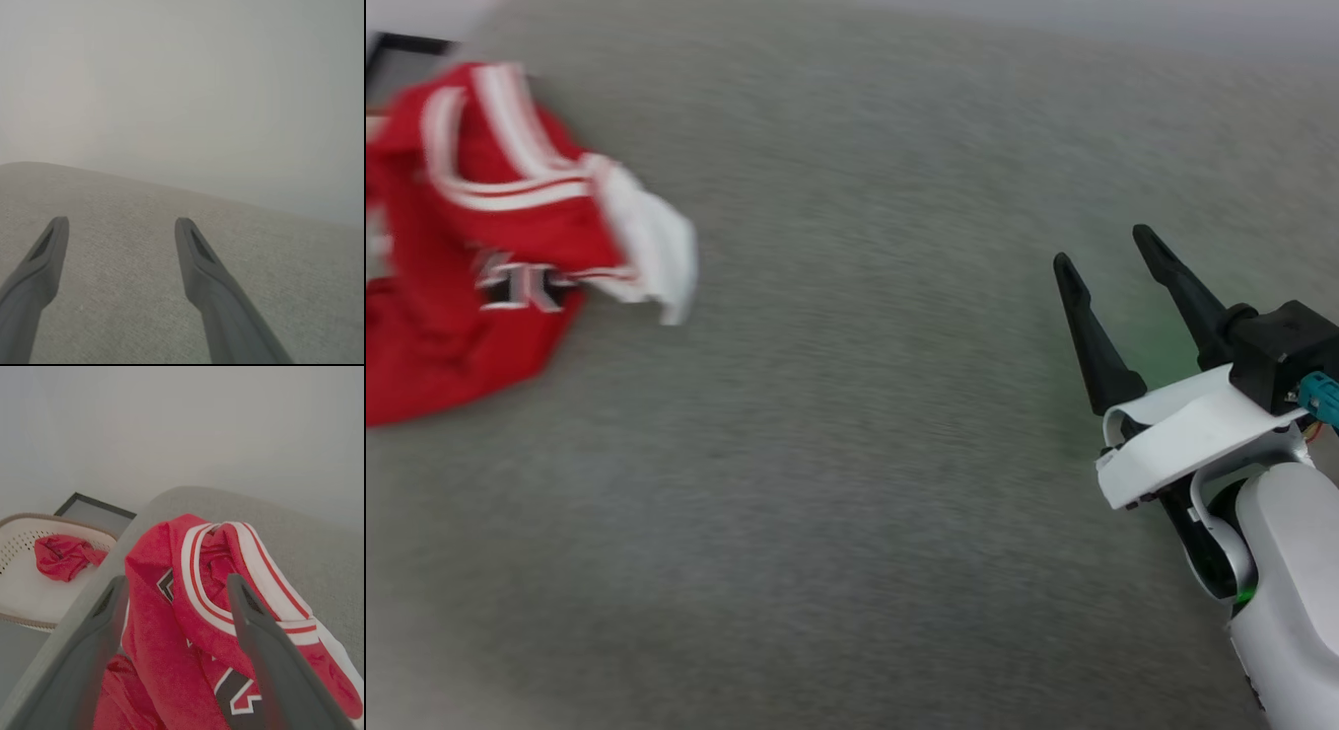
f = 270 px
[request] In three-dimensional space, how far apart are the spot at pixel column 133, row 329 and the spot at pixel column 204, row 90 in mm? Format: JSON
[reply] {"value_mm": 340}
[request] what is distance of the spot at pixel column 204, row 90 to the camera
Report lengths in mm. Format: JSON
[reply] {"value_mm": 415}
[request] How far does the spot at pixel column 58, row 239 lie from the point of view of this shot in mm? Format: JSON
[reply] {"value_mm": 88}
[request] From where this photo was taken, how far away is the spot at pixel column 126, row 16 in mm? Format: JSON
[reply] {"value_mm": 407}
[request] How far does the camera sit from the spot at pixel column 133, row 329 in mm? Format: JSON
[reply] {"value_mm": 174}
[request] Depth of the spot at pixel column 90, row 236 from the viewer in mm? Format: JSON
[reply] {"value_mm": 254}
[request] Which is the more distant of the spot at pixel column 293, row 290 and the spot at pixel column 157, row 358? Format: JSON
[reply] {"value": "spot at pixel column 293, row 290"}
[request] Can you estimate how far the spot at pixel column 126, row 16 is from the spot at pixel column 157, row 358 in mm? Format: JSON
[reply] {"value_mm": 445}
